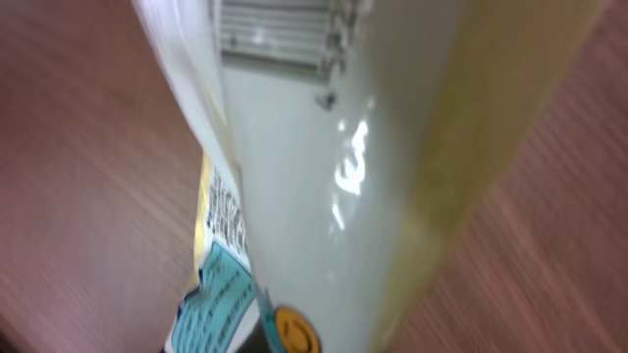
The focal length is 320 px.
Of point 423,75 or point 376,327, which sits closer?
point 423,75

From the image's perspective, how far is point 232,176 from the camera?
0.215 m

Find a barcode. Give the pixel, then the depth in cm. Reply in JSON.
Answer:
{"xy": [275, 35], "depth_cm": 20.3}

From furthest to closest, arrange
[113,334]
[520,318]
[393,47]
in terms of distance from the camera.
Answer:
1. [113,334]
2. [520,318]
3. [393,47]

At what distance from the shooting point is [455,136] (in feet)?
0.706

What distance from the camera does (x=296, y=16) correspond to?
199 mm

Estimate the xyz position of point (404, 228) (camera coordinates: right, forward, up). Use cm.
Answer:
(6.7, 22.6, -3.8)

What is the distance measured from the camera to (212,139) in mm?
216

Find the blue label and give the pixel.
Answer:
(218, 300)

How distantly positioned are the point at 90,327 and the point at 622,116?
0.403 m

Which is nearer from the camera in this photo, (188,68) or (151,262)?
(188,68)

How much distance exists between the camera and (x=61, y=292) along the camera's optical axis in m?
0.243

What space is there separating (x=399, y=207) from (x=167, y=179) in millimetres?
165

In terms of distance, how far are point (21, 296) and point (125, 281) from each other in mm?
87

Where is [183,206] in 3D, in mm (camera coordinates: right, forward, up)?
(-91, 227, -22)

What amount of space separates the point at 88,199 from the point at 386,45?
23.5cm

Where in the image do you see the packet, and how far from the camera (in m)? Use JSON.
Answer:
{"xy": [324, 176], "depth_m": 0.217}

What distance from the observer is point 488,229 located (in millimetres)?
215

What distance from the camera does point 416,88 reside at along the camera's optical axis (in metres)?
0.209

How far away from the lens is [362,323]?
232 millimetres
